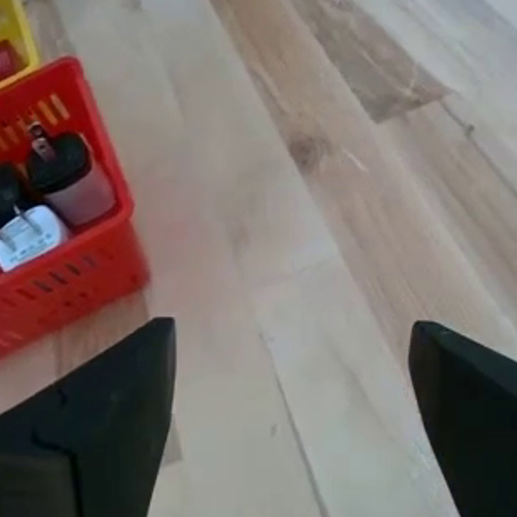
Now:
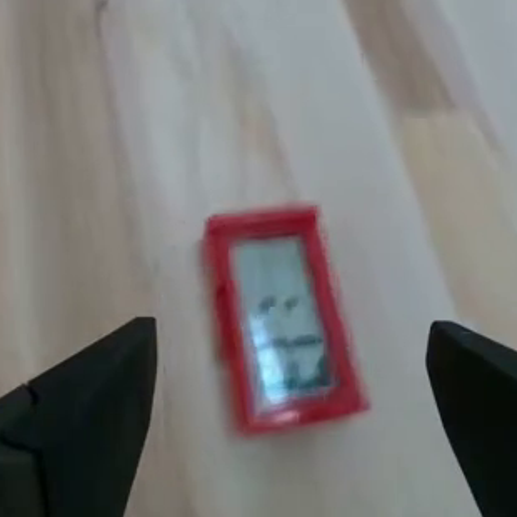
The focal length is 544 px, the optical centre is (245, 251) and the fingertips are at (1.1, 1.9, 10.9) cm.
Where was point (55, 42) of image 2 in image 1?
[450, 167]
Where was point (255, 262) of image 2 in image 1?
out of view
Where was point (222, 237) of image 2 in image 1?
out of view
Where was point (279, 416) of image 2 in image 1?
out of view
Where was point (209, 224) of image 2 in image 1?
out of view
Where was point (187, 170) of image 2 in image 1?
out of view
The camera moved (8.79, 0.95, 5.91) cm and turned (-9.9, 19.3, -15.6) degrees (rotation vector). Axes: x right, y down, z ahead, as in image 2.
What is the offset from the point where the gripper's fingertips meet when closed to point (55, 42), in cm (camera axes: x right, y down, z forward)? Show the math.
In image 1: (450, 167)
Lens distortion: small
With the camera's turn undone = (450, 167) rotated by (9.9, -19.3, 15.6) degrees = (290, 110)
Shift in x = 290 - 55 = 235 px
Pixels from centre = 290 - 245 = 45 px
Depth = (focal length · move right - pixels from centre · move ahead) / shift = (544 · 8.79 - 45 · 5.91) / 235 = (4781.76 - 265.95) / 235 = 4515.81 / 235 = 19.2 cm
Right of the camera = (x - centre x) · depth / focal length = (55 - 245) · 19.2 / 544 = -6.7 cm
Down from the camera = (y - centre y) · depth / focal length = (42 - 251) · 19.2 / 544 = -7.4 cm
Offset = (right, down, depth) - fingertips = (-6.7, -7.4, 19.2) - (1.1, 1.9, 10.9) = (-7.8, -9.3, 8.3) cm
Would closing now pinch that exact spot? no
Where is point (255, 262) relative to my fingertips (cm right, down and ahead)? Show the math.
In image 1: out of view, so can't triangulate
Depth ≈ 16.0 cm
Right of the camera = (x - centre x) · depth / focal length = (255 - 245) · 16.0 / 544 = 0.3 cm
Down from the camera = (y - centre y) · depth / focal length = (262 - 251) · 16.0 / 544 = 0.3 cm
Offset = (right, down, depth) - fingertips = (0.3, 0.3, 16.0) - (1.1, 1.9, 10.9) = (-0.8, -1.6, 5.1) cm
Would closing now pinch that exact spot? no
